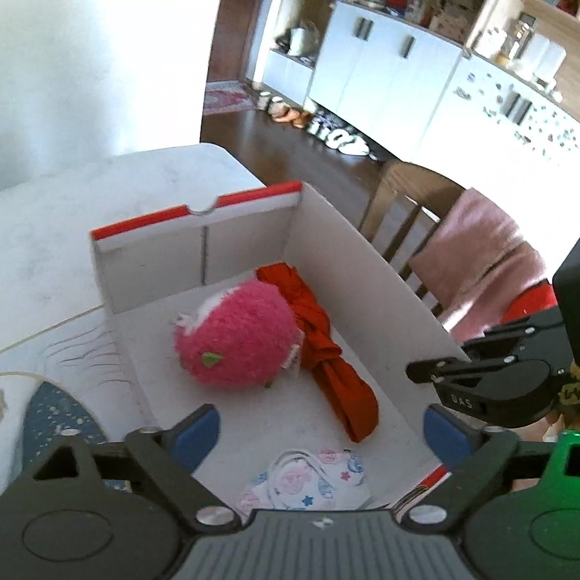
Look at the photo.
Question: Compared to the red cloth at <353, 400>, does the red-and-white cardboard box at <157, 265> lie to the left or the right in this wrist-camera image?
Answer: left

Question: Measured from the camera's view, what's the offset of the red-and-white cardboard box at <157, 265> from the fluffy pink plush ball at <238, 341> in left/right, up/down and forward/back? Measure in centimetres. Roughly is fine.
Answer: 9 centimetres left / 6 centimetres up / 6 centimetres forward

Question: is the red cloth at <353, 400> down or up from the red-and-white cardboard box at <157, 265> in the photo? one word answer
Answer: down

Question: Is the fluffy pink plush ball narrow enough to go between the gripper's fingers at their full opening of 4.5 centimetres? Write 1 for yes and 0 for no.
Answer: 0

